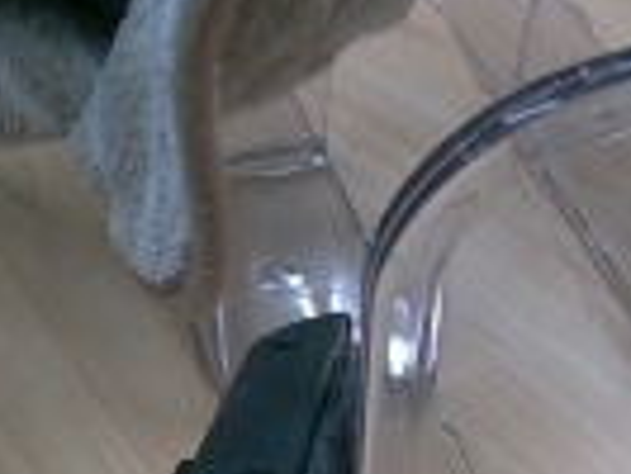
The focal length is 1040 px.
<question>Please tell me the depth of the spot at x=552, y=410 as seen from the camera.</question>
<answer>Roughly 22.8 cm.</answer>
<question>Please tell me the depth of the spot at x=306, y=395 as seen from the camera.</question>
<answer>Roughly 8.6 cm.</answer>
<question>Please tell me the depth of the spot at x=410, y=125 as seen from the camera.</question>
<answer>Roughly 30.0 cm.</answer>
<question>Please tell me the depth of the spot at x=158, y=414 as seen from the camera.</question>
<answer>Roughly 22.7 cm.</answer>
<question>Please tell me the depth of the spot at x=434, y=45 as seen from the camera.</question>
<answer>Roughly 32.6 cm.</answer>
<question>Please tell me the depth of the spot at x=362, y=386 as seen from the camera.</question>
<answer>Roughly 9.6 cm.</answer>
<question>Compute the norm of the vector from the spot at x=410, y=125 to the spot at x=268, y=267.</question>
<answer>Around 6.7 cm.</answer>
